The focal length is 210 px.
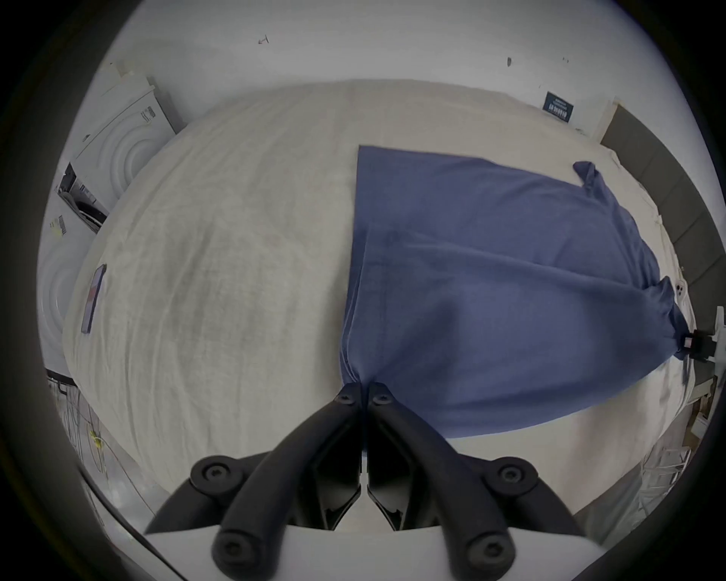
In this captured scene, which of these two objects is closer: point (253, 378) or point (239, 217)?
point (253, 378)

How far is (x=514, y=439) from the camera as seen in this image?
12.6 centimetres

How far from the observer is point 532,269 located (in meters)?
0.173

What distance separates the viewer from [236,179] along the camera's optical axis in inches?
10.19

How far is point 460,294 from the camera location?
0.168m

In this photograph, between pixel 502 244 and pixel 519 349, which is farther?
pixel 502 244

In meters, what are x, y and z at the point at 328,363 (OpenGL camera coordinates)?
(-0.028, -0.057, -0.160)

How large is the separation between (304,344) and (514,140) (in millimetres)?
514

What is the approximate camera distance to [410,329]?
15.9 cm

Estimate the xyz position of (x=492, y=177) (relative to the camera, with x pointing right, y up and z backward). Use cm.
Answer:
(17.1, 15.1, -22.6)

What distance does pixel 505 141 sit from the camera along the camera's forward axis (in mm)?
285

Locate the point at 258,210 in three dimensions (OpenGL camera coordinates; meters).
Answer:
(-0.126, 0.097, -0.226)

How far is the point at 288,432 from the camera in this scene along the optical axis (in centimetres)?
13.9

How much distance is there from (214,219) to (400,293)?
0.253 m

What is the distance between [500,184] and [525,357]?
0.216 meters

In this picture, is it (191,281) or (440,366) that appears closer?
(440,366)

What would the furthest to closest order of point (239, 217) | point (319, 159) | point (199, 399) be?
point (319, 159), point (239, 217), point (199, 399)

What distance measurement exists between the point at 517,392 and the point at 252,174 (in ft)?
1.344

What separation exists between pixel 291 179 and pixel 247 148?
179mm

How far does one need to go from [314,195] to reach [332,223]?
2.01 inches

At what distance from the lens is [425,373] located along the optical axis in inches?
5.87

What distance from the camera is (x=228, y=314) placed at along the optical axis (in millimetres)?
178

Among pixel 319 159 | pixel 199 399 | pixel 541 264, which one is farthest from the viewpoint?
pixel 319 159
